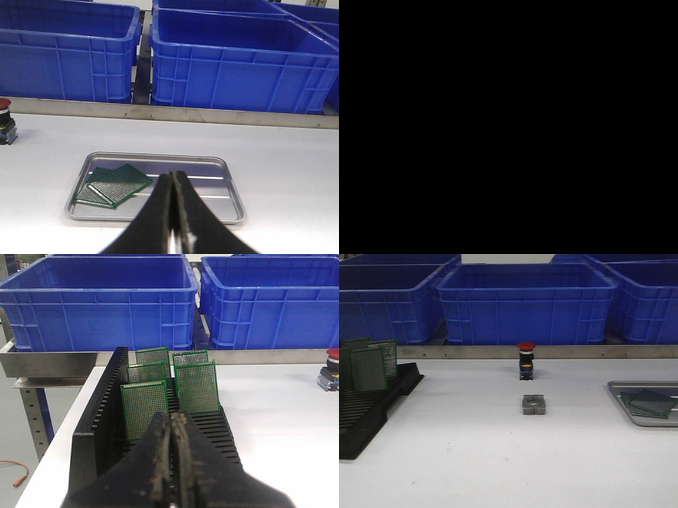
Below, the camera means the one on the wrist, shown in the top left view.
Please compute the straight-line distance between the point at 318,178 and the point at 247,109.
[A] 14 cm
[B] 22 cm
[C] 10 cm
[B] 22 cm

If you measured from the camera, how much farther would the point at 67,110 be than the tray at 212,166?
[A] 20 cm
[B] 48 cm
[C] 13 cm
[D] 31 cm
[C] 13 cm

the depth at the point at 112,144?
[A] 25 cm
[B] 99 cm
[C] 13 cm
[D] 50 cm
[D] 50 cm

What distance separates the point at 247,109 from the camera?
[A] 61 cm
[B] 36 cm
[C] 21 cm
[A] 61 cm

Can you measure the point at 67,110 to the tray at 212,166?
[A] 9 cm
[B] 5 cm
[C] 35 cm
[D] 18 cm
[C] 35 cm

